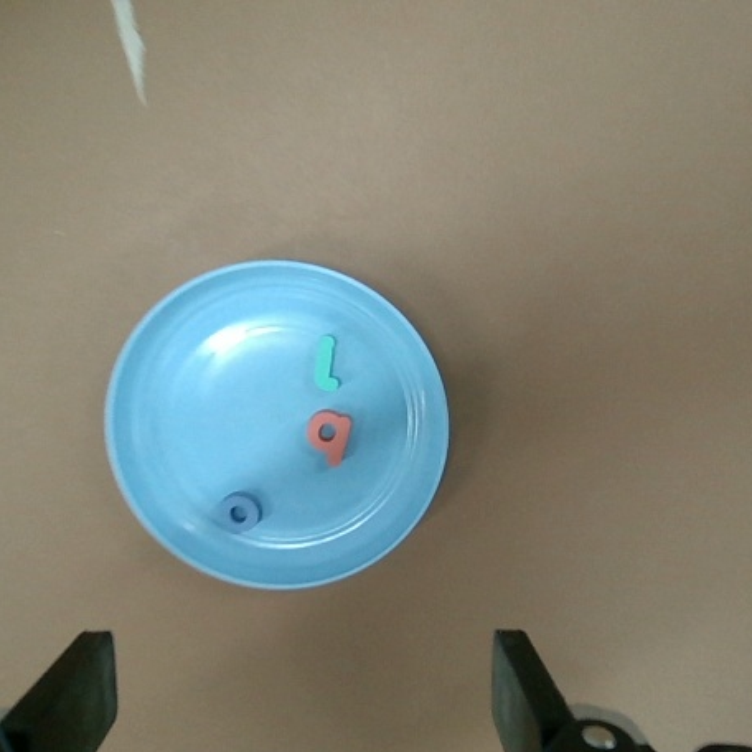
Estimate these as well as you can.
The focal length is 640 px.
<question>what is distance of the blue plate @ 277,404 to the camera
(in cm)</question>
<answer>I'd estimate 38.2 cm.</answer>
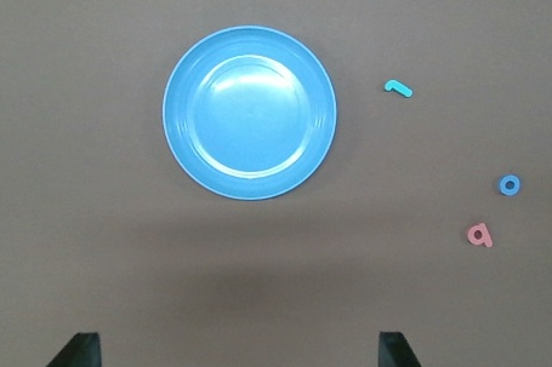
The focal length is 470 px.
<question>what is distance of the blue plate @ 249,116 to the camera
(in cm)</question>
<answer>I'd estimate 55.2 cm.</answer>
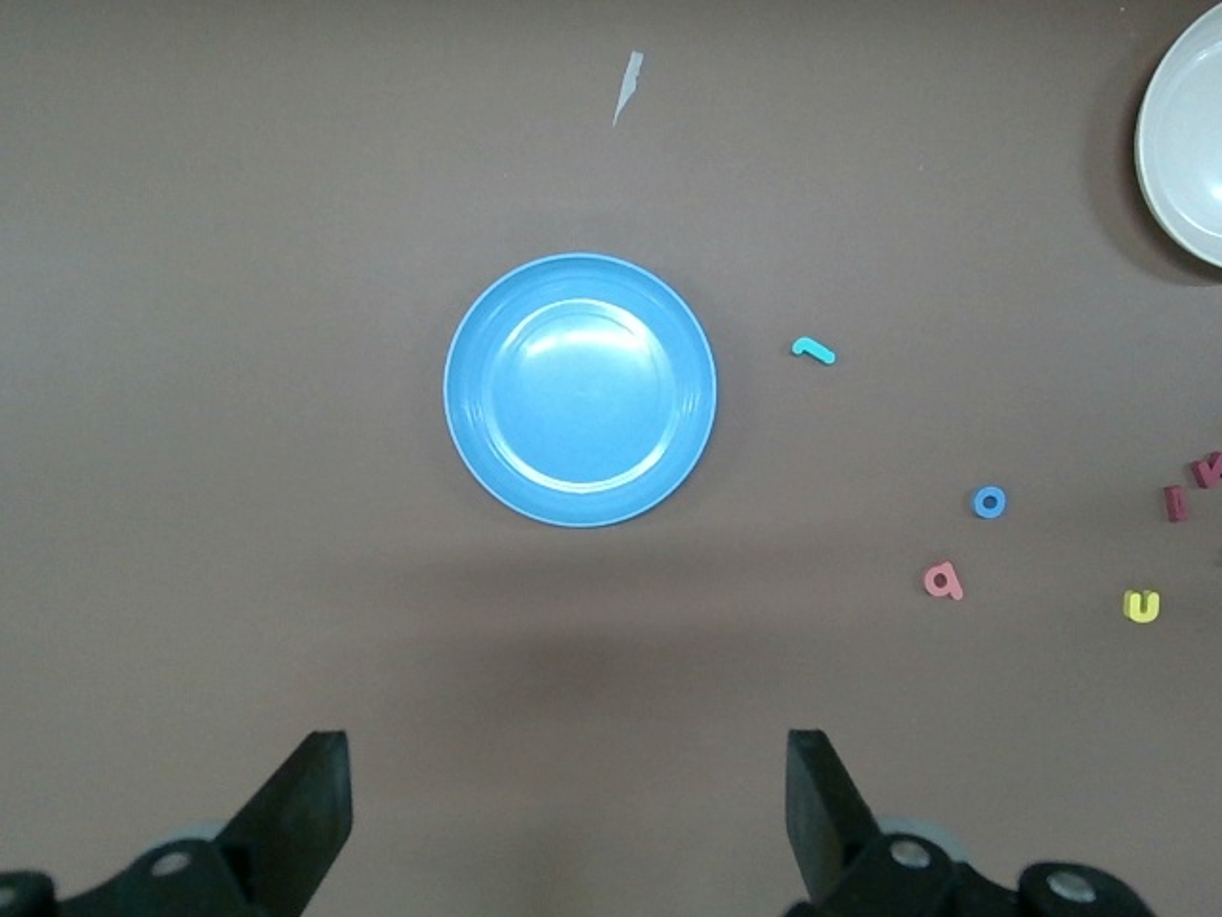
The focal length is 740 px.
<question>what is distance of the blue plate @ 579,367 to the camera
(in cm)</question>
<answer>I'd estimate 55.1 cm.</answer>
